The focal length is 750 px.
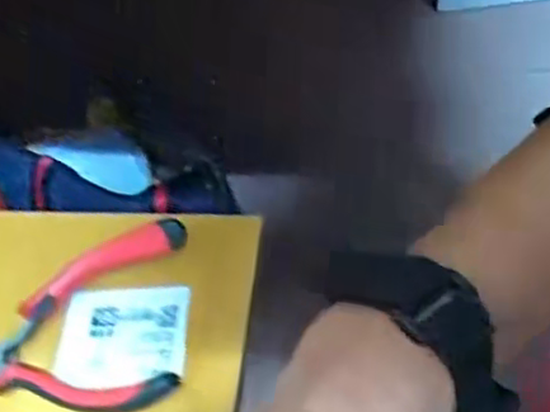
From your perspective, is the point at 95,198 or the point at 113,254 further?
the point at 95,198

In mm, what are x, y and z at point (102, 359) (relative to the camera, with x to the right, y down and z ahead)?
(-82, 73, 371)

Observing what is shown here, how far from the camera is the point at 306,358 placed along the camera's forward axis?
0.752 feet

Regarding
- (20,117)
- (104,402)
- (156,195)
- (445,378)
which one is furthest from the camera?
(20,117)

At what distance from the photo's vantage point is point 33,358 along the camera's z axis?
1.216 feet

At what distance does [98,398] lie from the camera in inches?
13.65

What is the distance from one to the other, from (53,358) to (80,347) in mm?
13

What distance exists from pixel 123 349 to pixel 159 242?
0.053m

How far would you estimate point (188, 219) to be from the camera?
39.8cm

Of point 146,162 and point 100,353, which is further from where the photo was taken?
point 146,162

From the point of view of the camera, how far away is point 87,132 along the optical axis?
87.2 cm

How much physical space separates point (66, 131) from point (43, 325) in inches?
21.13

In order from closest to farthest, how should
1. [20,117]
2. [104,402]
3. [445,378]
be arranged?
[445,378] → [104,402] → [20,117]

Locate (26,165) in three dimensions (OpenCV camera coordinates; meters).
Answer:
(-0.241, -0.040, 0.762)

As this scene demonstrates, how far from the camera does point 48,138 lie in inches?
34.91

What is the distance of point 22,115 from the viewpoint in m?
0.864

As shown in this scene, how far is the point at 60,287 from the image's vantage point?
0.371 m

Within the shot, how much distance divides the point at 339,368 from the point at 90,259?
190mm

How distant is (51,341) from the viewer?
0.373m

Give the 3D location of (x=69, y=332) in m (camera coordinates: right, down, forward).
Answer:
(-0.097, 0.061, 0.373)

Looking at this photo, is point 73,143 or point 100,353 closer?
point 100,353
